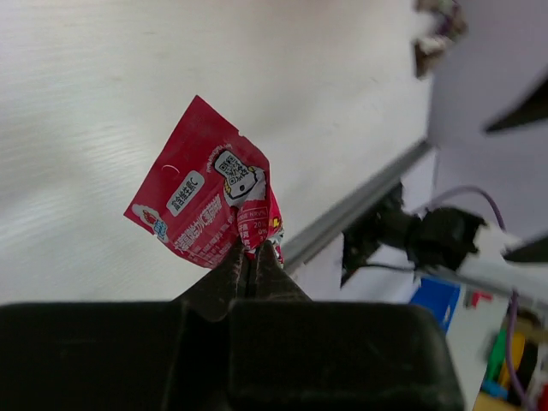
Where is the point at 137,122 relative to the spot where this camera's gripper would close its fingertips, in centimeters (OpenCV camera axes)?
(-8.0, -7.3, 7.0)

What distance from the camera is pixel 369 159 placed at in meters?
0.50

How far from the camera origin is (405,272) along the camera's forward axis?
2.604ft

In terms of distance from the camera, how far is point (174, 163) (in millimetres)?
141

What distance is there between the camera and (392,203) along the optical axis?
1.919ft

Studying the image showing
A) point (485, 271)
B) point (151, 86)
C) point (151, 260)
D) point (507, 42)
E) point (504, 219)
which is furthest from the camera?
point (504, 219)

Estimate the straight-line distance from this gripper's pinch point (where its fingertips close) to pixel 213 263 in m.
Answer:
0.02

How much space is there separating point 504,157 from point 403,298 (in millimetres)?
401

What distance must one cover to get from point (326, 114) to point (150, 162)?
22.5cm

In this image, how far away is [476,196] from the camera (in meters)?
0.72

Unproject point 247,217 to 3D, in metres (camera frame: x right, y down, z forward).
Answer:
(-0.008, 0.003, 0.135)

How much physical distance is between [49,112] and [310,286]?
0.35m

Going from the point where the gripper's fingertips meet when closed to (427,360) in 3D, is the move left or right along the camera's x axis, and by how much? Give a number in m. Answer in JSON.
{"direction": "right", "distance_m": 0.020}

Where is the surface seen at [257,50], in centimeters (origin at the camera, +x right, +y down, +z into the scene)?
(-0.9, -13.3, 28.2)

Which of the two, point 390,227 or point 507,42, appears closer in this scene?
point 390,227

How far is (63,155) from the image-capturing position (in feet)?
0.63

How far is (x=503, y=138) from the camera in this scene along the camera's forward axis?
0.64 meters

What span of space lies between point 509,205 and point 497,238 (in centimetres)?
31.3

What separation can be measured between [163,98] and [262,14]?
11.8 cm

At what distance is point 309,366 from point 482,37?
739 mm

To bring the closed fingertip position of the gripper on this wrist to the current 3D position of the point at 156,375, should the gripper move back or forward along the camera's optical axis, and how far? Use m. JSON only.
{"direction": "back", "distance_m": 0.116}

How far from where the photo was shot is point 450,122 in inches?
26.84

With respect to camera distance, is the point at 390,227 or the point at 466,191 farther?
the point at 466,191

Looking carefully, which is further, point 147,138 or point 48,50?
point 147,138

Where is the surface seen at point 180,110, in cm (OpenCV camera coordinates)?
(-6.3, -7.1, 24.1)

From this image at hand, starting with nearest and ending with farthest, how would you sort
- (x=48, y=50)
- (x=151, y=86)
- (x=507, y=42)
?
(x=48, y=50), (x=151, y=86), (x=507, y=42)

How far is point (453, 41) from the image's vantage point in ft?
1.74
